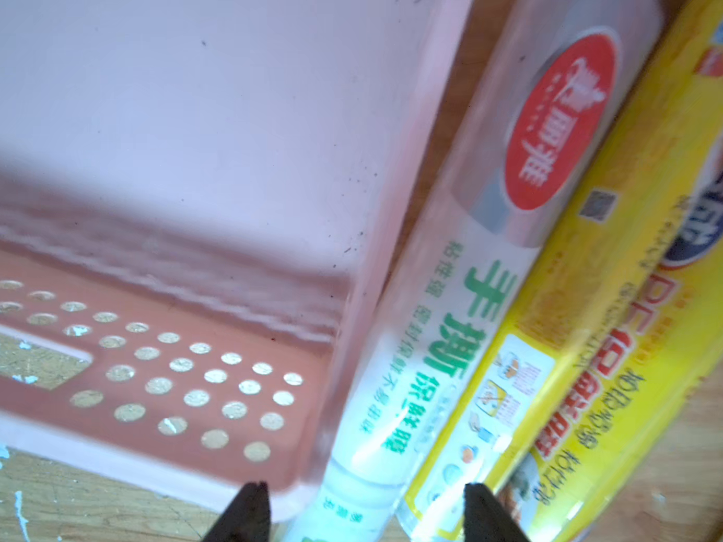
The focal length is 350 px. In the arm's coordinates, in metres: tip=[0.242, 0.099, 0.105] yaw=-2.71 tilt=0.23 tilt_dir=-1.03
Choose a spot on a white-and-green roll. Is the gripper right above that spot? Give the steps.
White-and-green roll: at (430, 369)
Where the gripper would land: (379, 416)
Error right in the picture ≈ 0.019 m
Error up in the picture ≈ 0.019 m
Picture right, in the arm's axes = (cos(yaw), sin(yaw)) = (cos(-2.71), sin(-2.71)) = (-0.908, -0.418)
Picture up, in the arm's axes = (-sin(yaw), cos(yaw)) = (0.418, -0.908)
Move = error right * picture right + error up * picture up = 0.019 * (-0.908, -0.418) + 0.019 * (0.418, -0.908) = (-0.009, -0.025) m
New position = tip + move = (0.242, 0.099) + (-0.009, -0.025) = (0.233, 0.074) m
Distance to move = sqrt((-0.009)^2 + (-0.025)^2) = 0.027 m
Lined up (within 0.02 m)? 0.027 >= 0.02, so no
